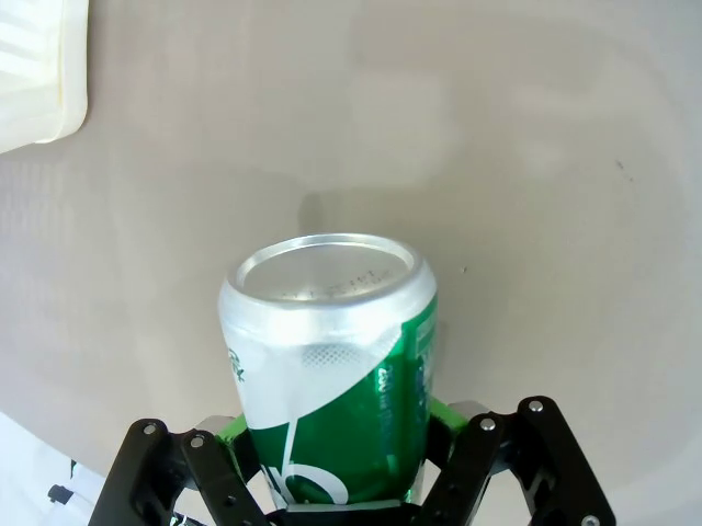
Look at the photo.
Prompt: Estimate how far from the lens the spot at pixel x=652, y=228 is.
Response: 11.0 centimeters

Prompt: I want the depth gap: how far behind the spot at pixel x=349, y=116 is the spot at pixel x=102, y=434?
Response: 13.5 centimeters

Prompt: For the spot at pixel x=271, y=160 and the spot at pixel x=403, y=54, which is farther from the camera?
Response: the spot at pixel x=271, y=160

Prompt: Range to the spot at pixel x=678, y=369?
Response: 13.2 centimeters

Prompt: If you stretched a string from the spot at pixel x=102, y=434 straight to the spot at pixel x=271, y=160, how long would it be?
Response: 27.1 centimeters

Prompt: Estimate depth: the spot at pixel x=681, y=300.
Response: 11.9 centimeters

